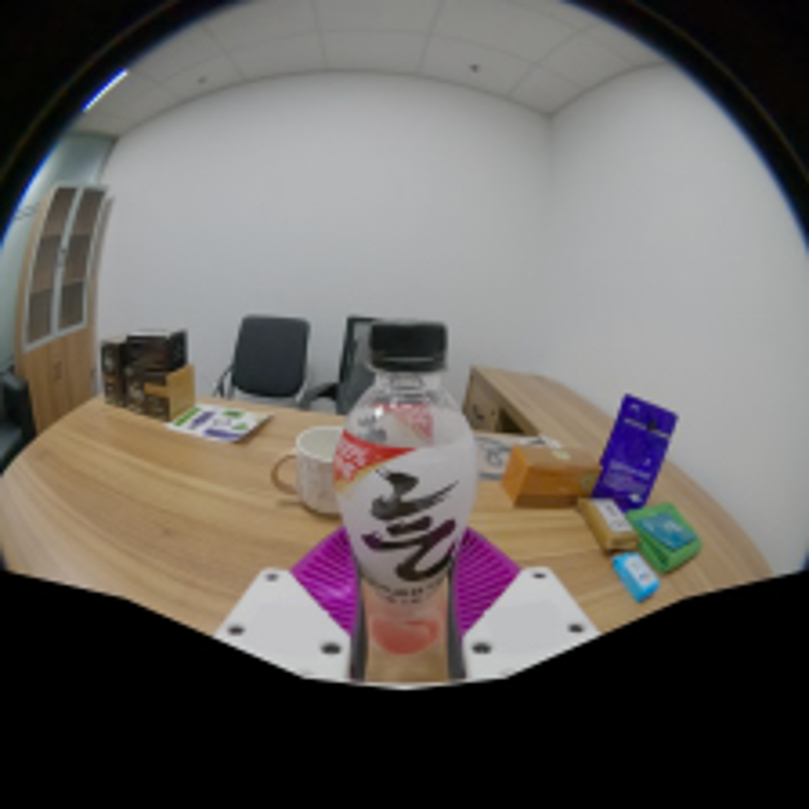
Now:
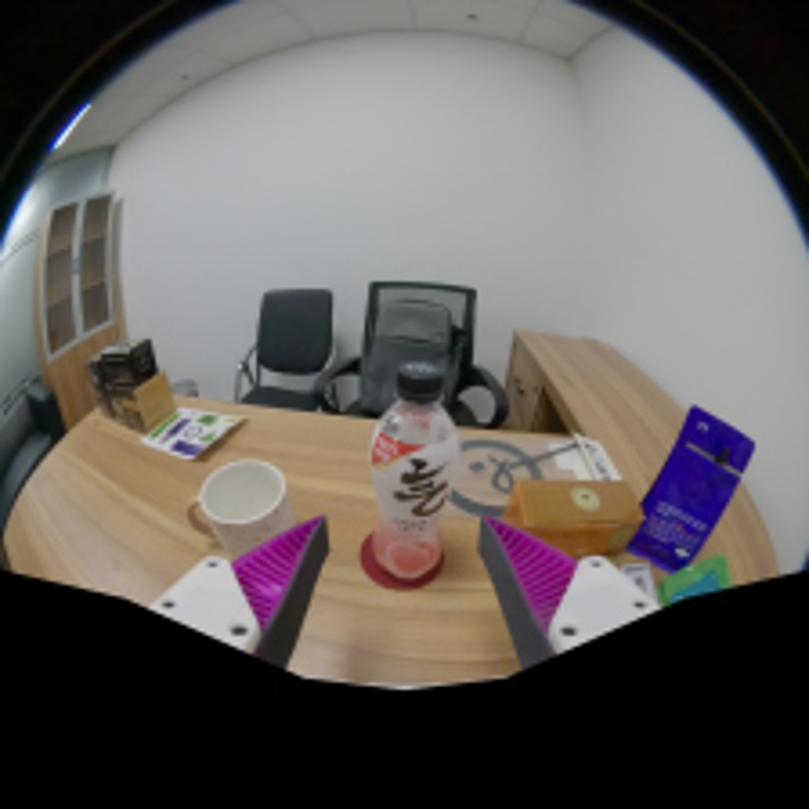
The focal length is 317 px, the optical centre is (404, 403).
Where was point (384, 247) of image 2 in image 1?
[357, 286]
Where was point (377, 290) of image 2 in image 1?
[353, 324]
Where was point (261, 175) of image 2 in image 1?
[252, 201]
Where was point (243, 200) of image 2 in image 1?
[231, 223]
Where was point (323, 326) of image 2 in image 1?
[299, 354]
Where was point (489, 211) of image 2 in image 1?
[453, 260]
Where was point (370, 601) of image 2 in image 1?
hidden
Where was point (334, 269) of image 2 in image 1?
[309, 301]
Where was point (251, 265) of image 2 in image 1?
[229, 289]
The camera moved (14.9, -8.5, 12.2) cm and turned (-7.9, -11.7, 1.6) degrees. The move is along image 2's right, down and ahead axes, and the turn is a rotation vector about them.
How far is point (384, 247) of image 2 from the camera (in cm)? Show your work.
In image 1: (357, 286)
Lens distortion: too large to triangulate
Depth by eye ≈ 140.7 cm
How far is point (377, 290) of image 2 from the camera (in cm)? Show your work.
In image 1: (353, 324)
Lens distortion: small
With the camera's turn undone = (353, 324) rotated by (7.9, 11.7, -1.6) degrees = (415, 277)
Disparity in x = 415 - 377 = 38 px
Pixels from centre = 415 - 404 = 11 px
Depth = (focal length · move right - pixels from centre · move ahead) / disparity = (317 · 14.9 - 11 · 12.2) / 38 = (4723.3 - 134.2) / 38 = 4589.1 / 38 = 120.8 cm
